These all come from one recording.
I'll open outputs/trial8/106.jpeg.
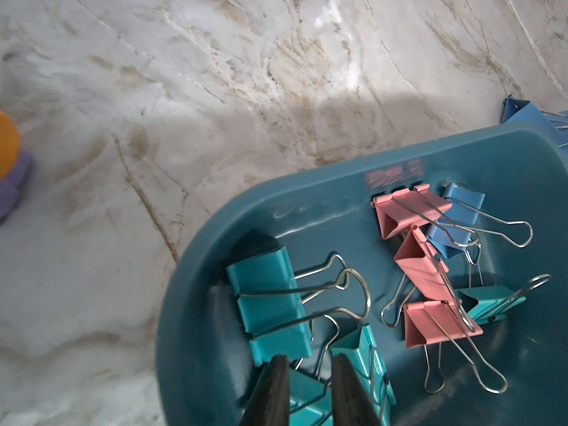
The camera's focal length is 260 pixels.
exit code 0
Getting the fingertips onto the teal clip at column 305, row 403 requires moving 0 centimeters left, 5 centimeters down and 2 centimeters forward.
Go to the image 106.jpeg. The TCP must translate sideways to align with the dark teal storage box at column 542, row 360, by 17 centimeters right.
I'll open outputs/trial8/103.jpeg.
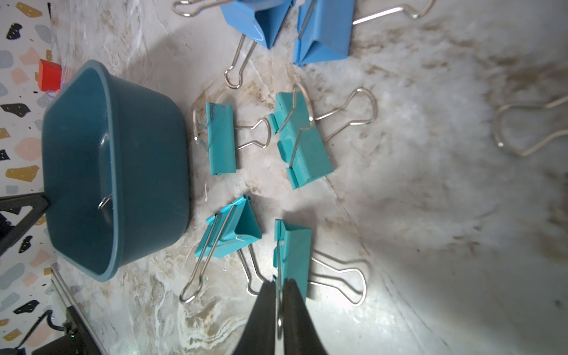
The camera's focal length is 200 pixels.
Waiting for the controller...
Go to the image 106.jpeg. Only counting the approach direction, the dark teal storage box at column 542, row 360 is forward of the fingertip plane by 6 centimeters.
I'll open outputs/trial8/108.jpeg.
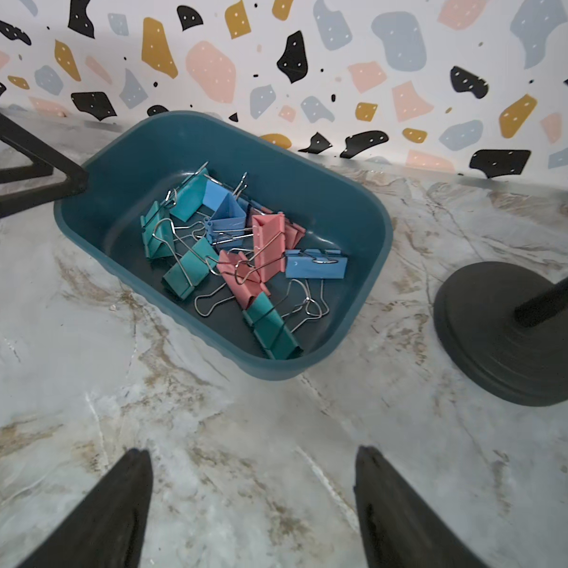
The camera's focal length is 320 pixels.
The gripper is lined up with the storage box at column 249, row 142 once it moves 1 centimeter left and 6 centimeters up.
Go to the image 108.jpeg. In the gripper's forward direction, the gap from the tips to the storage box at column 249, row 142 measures 24 centimeters.
